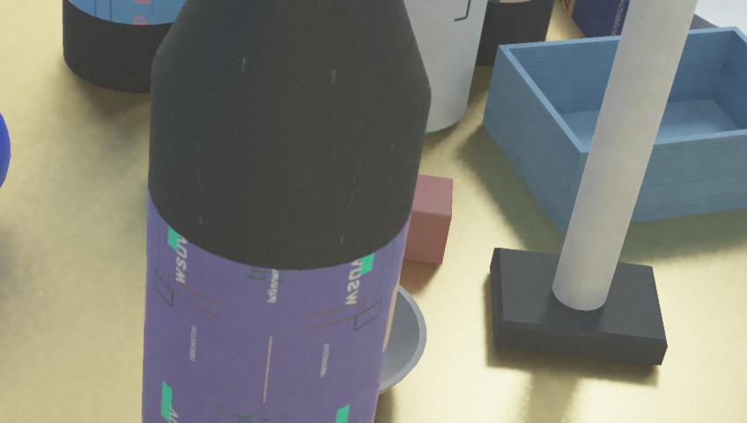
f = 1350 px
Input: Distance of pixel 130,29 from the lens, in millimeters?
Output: 658
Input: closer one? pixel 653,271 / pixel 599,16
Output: pixel 653,271
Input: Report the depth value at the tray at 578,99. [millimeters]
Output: 707
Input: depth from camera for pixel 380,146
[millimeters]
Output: 343
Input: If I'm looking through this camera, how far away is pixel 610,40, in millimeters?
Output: 689
